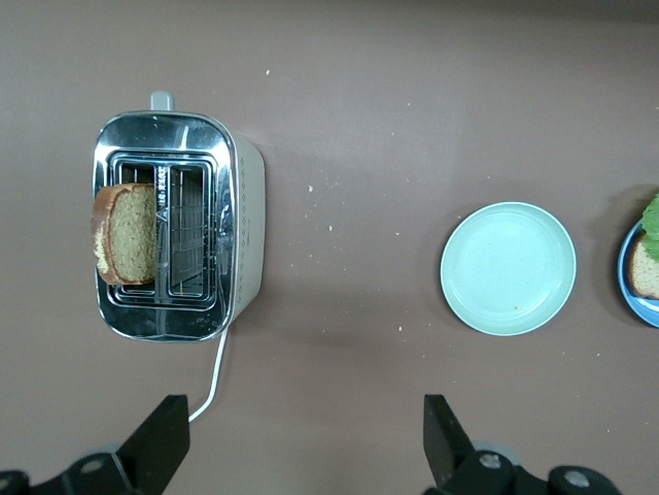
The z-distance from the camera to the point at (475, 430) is 0.637 m.
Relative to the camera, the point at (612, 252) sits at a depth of 0.599 m.
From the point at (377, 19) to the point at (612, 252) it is 0.490 m.
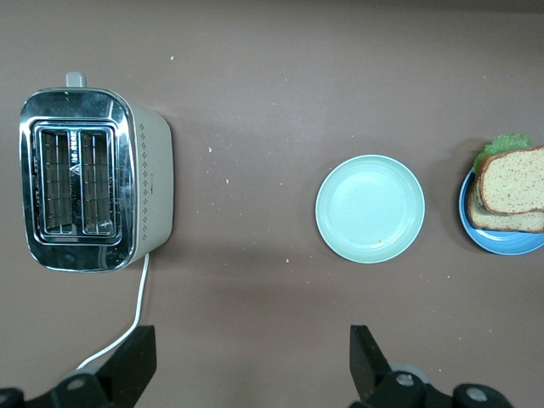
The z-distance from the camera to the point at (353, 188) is 0.609 m.
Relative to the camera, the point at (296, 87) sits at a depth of 0.597 m.
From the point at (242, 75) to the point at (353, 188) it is 0.288 m.
